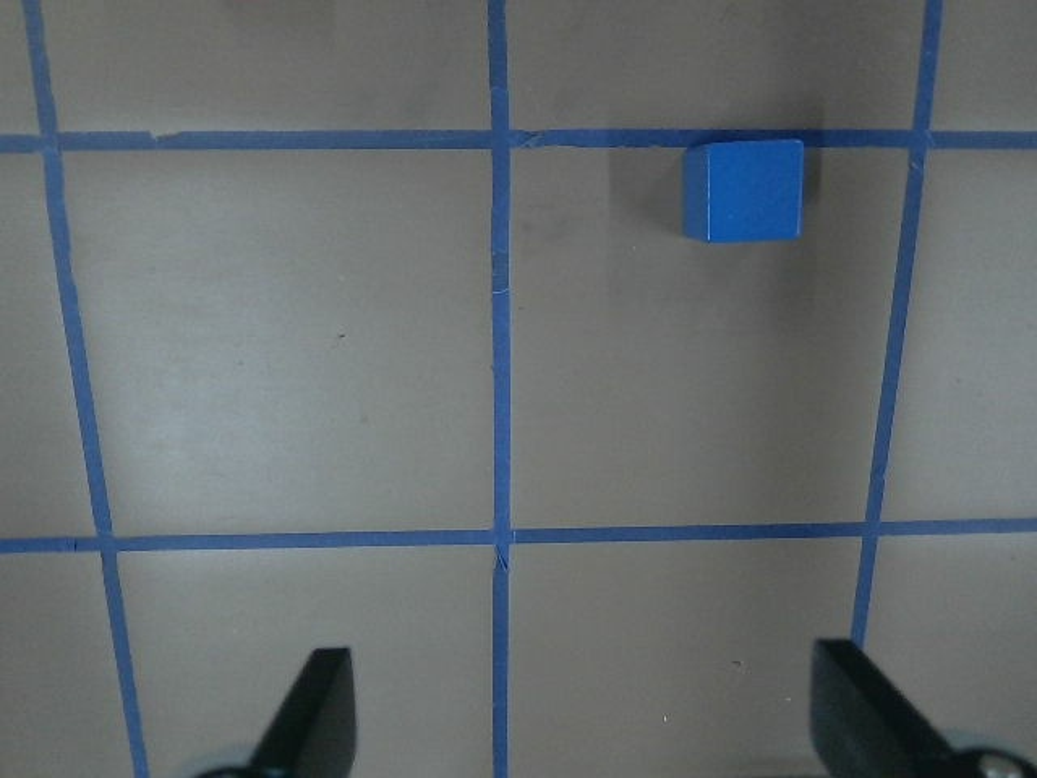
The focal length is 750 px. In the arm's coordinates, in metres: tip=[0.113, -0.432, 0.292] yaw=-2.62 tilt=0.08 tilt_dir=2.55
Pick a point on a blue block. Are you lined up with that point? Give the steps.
Blue block: at (742, 187)
Going straight down, the gripper lands at: (524, 394)
Error right in the image: about 0.112 m
Error up in the image: about 0.114 m
Image right, in the arm's axes = (cos(yaw), sin(yaw)) = (cos(-2.62), sin(-2.62)) = (-0.867, -0.498)
Image up, in the arm's axes = (-sin(yaw), cos(yaw)) = (0.498, -0.867)
Move = error right * image right + error up * image up = 0.112 * (-0.867, -0.498) + 0.114 * (0.498, -0.867) = (-0.040, -0.155) m
New position = tip + move = (0.113, -0.432) + (-0.040, -0.155) = (0.073, -0.587) m
Length of the move = sqrt((-0.040)^2 + (-0.155)^2) = 0.160 m
Lined up (within 0.02 m)? 0.160 >= 0.02, so no
